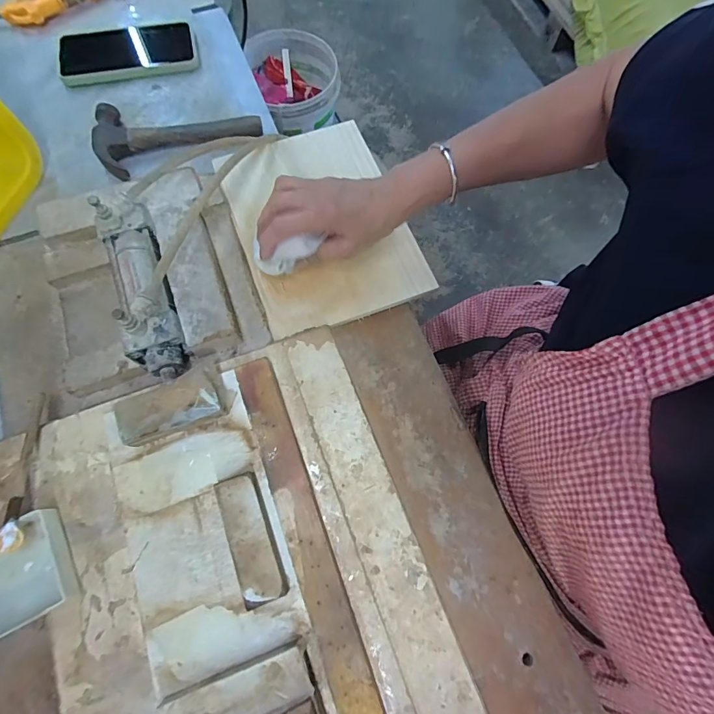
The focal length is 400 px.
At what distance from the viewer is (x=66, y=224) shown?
370 mm

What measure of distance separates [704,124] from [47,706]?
0.527 m

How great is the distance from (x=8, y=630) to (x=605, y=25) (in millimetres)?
1644

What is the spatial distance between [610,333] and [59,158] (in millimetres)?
599

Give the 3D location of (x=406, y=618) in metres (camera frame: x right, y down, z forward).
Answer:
(0.037, 0.196, 0.299)

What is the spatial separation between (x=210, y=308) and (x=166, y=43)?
42.0 cm

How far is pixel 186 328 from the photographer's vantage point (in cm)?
34.4

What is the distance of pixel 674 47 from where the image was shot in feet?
0.739

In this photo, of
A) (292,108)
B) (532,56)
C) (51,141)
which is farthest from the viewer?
(532,56)

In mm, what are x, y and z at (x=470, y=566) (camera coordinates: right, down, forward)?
(95, 176, 333)

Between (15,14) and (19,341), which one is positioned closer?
(19,341)

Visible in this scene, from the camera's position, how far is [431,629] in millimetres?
298

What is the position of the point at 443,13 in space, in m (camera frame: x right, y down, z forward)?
(0.339, -1.340, 1.555)

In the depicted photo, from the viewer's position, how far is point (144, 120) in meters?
0.491

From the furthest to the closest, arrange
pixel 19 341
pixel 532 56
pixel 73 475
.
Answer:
pixel 532 56 > pixel 19 341 > pixel 73 475

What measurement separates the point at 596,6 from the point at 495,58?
44.3 cm

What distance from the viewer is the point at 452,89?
1.424m

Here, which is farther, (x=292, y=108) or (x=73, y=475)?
(x=292, y=108)

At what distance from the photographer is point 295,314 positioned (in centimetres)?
39.0

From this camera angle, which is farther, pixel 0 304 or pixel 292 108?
pixel 292 108

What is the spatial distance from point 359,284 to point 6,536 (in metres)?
0.347

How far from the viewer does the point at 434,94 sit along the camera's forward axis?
141.9 centimetres

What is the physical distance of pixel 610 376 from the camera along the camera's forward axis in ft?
0.653
